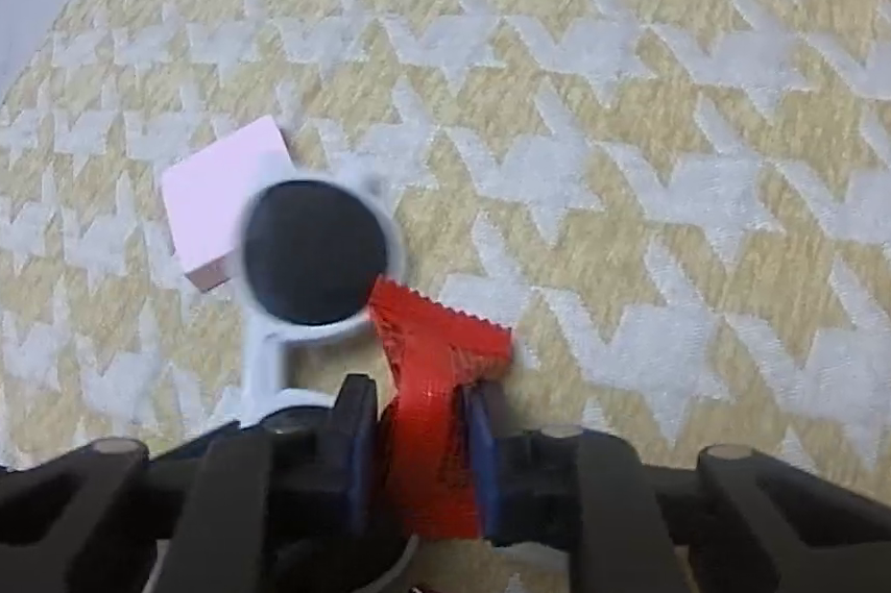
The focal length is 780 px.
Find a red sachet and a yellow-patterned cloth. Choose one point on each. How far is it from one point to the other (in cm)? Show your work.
Red sachet: at (430, 391), depth ~ 12.9 cm
Yellow-patterned cloth: at (807, 151), depth ~ 18.0 cm
Offset across the image ~ 10.6 cm
Depth offset = 18.0 - 12.9 = 5.1 cm
Distance = sqrt(offset across the image**2 + depth offset**2) = sqrt(10.6**2 + 5.1**2) = 11.8 cm
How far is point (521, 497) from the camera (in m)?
0.093
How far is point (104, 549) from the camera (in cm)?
7.0
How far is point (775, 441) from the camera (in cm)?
14.9
